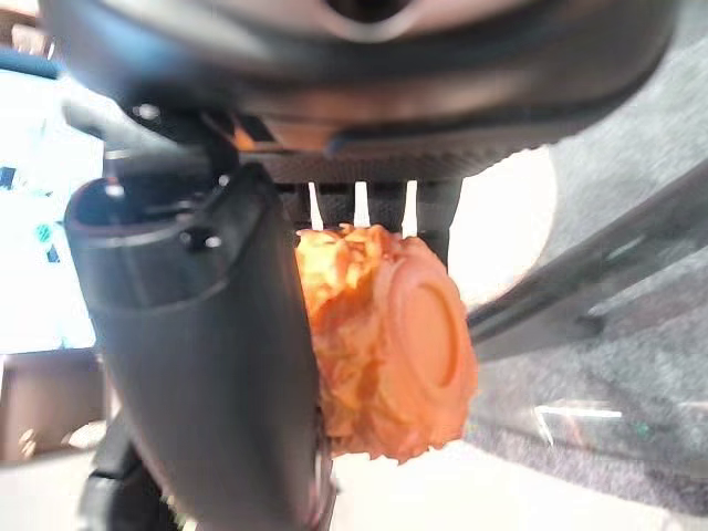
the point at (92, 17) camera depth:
0.039 m
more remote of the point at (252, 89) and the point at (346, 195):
the point at (346, 195)
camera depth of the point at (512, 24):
0.038 m
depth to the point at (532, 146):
0.058 m
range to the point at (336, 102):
0.045 m
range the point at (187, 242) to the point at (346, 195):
0.079 m
